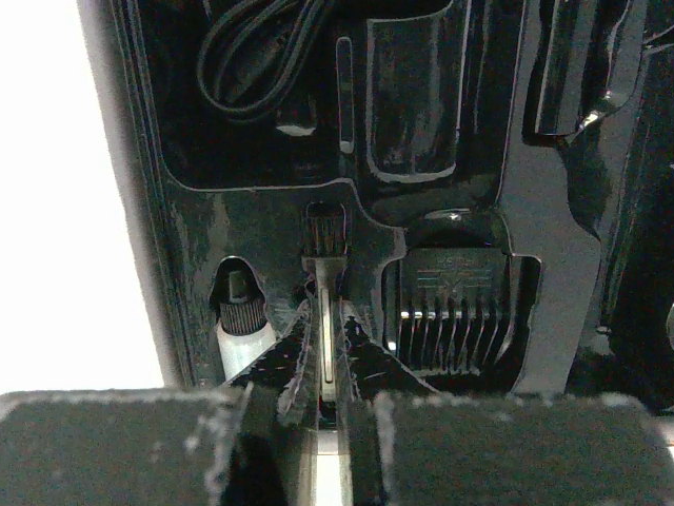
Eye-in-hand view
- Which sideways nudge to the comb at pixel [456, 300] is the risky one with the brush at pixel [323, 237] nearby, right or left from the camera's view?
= left
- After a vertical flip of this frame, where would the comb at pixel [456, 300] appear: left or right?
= right
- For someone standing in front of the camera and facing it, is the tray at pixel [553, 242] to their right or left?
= left
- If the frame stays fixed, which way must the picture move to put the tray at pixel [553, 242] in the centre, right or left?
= left
